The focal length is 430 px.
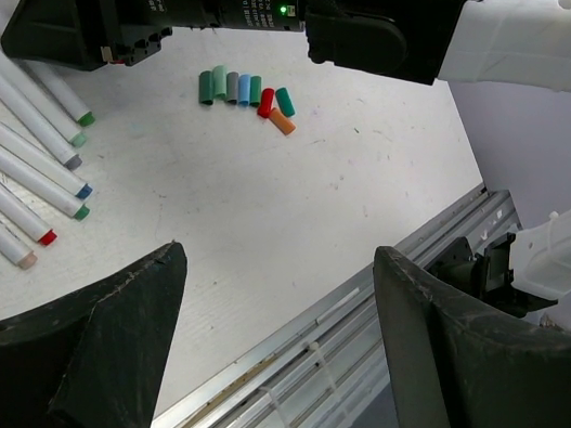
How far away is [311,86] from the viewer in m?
0.492

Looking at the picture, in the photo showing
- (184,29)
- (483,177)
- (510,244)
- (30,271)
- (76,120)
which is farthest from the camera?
(483,177)

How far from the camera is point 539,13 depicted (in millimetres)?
195

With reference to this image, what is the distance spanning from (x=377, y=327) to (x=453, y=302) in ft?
1.400

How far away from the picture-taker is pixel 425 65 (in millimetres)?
225

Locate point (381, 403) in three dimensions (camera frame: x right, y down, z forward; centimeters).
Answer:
(10.9, 21.3, 47.8)

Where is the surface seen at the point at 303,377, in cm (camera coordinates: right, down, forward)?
(1.8, 16.1, 42.0)

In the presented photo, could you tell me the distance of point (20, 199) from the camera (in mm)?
289

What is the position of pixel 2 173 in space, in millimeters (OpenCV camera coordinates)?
(-191, -27, 287)

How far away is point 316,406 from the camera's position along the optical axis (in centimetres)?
42.3

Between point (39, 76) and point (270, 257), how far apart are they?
24.2cm

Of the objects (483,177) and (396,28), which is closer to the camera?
(396,28)

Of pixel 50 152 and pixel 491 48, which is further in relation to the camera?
pixel 50 152

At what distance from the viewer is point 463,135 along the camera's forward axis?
0.698 metres

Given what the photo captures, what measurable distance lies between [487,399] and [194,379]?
1.060 ft

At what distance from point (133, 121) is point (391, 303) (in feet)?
0.970

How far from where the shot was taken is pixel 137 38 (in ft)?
0.872

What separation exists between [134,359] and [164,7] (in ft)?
0.679

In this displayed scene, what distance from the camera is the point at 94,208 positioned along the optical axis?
322 millimetres

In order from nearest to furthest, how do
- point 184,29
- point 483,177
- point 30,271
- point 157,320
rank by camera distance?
1. point 157,320
2. point 30,271
3. point 184,29
4. point 483,177

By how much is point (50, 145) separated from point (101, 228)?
6.9 cm

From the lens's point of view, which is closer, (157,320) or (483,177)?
(157,320)

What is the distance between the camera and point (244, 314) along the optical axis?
38.7 centimetres
